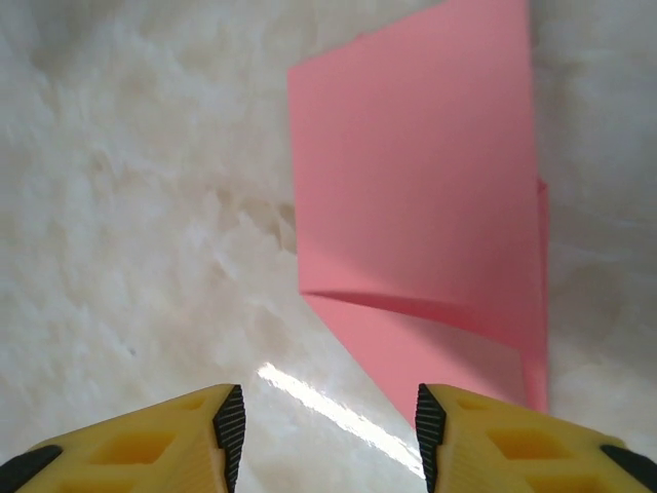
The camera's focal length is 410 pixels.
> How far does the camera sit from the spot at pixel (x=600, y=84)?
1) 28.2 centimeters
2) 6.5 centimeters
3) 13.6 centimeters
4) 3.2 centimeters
3
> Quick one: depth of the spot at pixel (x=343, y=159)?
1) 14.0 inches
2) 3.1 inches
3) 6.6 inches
3
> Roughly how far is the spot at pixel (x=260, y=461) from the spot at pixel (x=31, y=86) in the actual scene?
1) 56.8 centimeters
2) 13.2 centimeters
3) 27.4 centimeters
3
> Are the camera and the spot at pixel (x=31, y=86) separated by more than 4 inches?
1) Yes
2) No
1
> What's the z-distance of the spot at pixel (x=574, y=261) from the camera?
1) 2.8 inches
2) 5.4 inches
2
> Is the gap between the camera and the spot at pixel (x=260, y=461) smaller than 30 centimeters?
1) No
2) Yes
2
